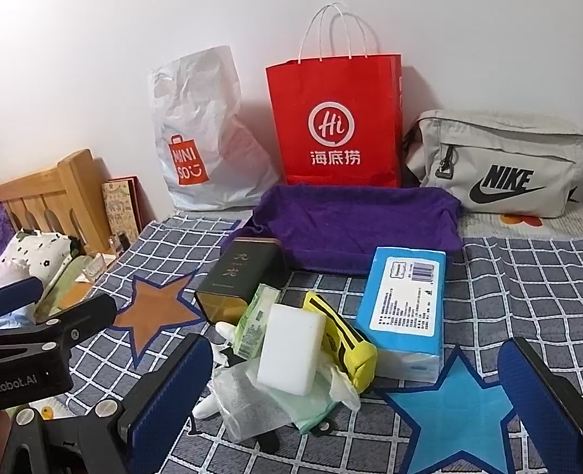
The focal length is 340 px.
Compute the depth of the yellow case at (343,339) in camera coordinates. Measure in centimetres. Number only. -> 29.5
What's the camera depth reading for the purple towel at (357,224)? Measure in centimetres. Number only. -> 57.3
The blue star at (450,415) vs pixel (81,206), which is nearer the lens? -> blue star at (450,415)
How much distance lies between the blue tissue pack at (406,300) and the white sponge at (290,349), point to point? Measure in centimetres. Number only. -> 13.3
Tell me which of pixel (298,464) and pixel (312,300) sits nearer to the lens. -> pixel (298,464)
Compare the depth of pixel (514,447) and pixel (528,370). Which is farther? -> pixel (514,447)
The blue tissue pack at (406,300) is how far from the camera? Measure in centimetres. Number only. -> 33.5
